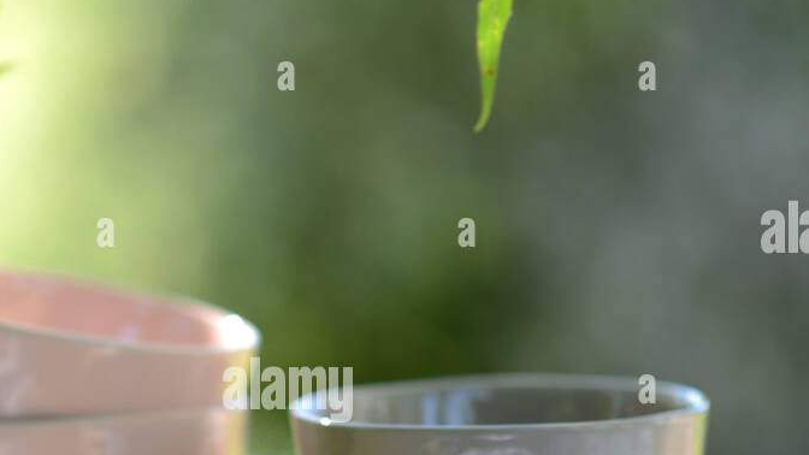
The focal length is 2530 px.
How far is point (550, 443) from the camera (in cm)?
86.7
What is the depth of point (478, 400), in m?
1.001
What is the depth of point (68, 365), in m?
0.939
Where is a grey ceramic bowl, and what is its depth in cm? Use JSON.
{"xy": [503, 447], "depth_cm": 86.6}
